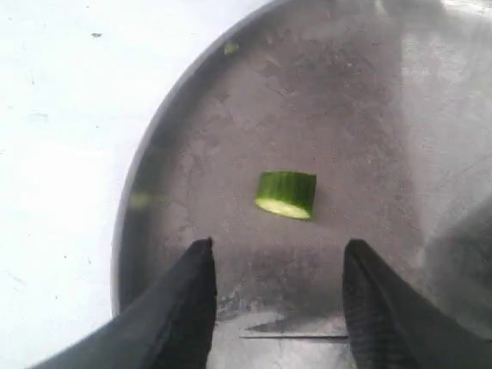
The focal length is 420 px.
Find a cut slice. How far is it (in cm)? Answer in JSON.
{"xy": [285, 193], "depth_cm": 14.8}
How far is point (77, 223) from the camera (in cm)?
18.7
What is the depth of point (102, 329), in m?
0.075
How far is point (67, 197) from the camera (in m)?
0.191
